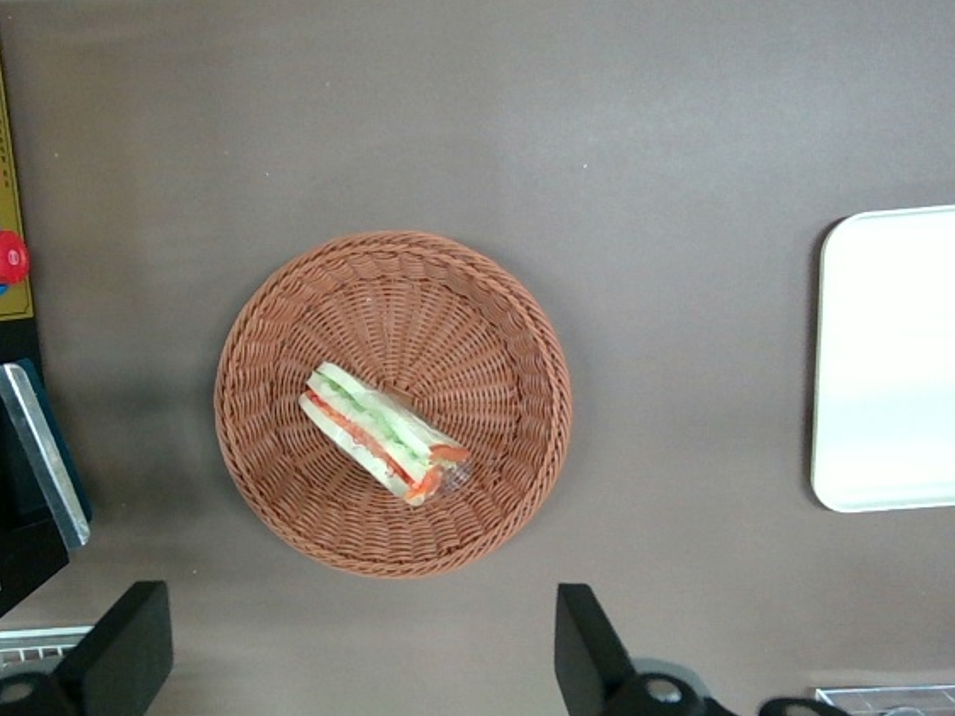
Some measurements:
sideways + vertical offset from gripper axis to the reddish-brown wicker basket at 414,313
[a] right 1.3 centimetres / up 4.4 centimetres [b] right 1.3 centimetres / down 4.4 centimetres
a
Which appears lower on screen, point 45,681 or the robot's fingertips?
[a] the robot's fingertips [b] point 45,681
b
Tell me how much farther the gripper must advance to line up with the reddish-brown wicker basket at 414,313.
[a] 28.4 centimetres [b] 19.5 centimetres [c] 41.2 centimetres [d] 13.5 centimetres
c
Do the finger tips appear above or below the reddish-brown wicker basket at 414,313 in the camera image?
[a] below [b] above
a
